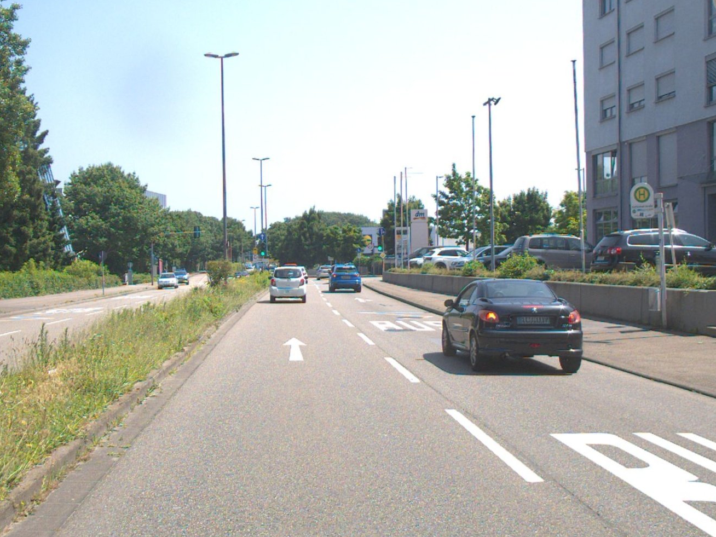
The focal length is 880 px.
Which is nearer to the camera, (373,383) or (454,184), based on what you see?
(373,383)

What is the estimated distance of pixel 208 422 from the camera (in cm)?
872

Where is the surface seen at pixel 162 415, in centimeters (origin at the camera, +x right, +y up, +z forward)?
(-206, -147, 919)

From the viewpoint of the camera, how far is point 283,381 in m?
11.9

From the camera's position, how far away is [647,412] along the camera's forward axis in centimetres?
976

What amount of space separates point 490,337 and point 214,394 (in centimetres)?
442

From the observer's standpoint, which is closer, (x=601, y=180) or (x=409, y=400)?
(x=409, y=400)

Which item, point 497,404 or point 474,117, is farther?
point 474,117

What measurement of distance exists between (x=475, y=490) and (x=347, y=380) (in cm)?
625

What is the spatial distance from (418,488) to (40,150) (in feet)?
244

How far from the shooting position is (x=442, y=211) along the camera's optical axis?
7809cm

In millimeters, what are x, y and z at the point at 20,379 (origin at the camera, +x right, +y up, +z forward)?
(-3732, -1176, 9580)

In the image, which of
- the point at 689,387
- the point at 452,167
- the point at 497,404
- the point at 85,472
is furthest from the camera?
the point at 452,167

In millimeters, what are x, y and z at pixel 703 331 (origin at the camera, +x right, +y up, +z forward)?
(7099, -1232, 18672)

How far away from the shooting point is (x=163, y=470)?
6.59 meters

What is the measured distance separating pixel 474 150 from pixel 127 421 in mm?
34618

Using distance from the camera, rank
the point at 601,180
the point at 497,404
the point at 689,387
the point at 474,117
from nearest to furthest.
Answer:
1. the point at 497,404
2. the point at 689,387
3. the point at 474,117
4. the point at 601,180

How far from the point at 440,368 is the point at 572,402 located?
3.76 m

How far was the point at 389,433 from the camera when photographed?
8344mm

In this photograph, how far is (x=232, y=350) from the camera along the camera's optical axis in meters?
16.4

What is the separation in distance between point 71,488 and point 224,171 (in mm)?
32702

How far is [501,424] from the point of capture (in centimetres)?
891

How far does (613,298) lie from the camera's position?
77.0ft
